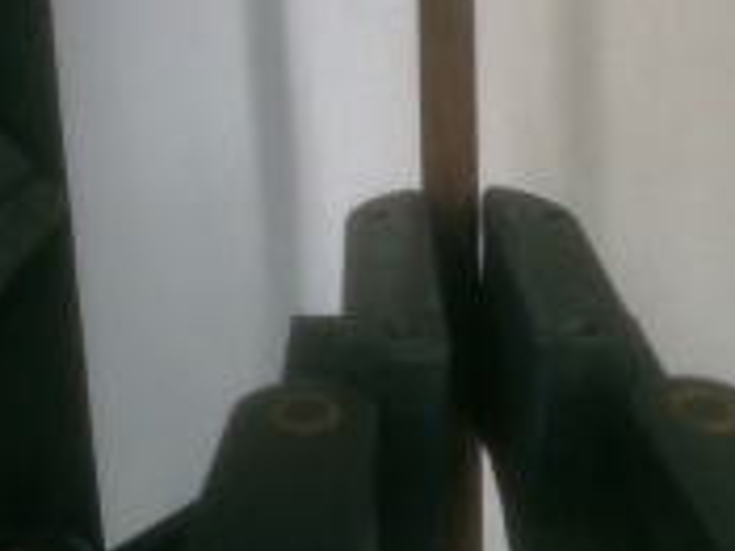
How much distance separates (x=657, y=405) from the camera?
0.070 metres

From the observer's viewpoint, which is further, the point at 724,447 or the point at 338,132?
the point at 338,132

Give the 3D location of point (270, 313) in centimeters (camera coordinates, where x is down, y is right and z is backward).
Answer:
(0.7, -1.8, -16.8)

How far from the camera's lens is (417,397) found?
7.4cm

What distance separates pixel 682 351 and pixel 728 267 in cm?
1.8

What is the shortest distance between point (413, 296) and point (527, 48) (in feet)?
0.322

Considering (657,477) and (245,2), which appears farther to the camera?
(245,2)

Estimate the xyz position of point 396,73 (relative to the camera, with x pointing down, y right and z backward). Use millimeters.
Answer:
(-37, 5, -164)

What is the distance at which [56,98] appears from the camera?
0.530 feet

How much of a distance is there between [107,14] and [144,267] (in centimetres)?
4.6

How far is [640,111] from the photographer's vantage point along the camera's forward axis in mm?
168

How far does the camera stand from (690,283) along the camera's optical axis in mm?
173

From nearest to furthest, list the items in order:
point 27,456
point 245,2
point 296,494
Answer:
point 296,494 → point 245,2 → point 27,456

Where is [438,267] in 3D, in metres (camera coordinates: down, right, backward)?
(-0.001, 0.007, -0.093)

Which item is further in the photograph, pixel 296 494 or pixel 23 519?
pixel 23 519

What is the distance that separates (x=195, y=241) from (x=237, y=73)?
3.1 centimetres

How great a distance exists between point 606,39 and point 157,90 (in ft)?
0.272

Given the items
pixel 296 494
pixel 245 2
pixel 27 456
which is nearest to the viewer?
pixel 296 494

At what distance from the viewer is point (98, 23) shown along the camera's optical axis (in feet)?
0.525

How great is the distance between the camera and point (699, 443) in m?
0.066

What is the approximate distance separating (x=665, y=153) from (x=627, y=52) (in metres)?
0.020

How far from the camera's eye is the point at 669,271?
0.172 metres

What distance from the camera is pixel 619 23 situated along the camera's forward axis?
0.545 feet
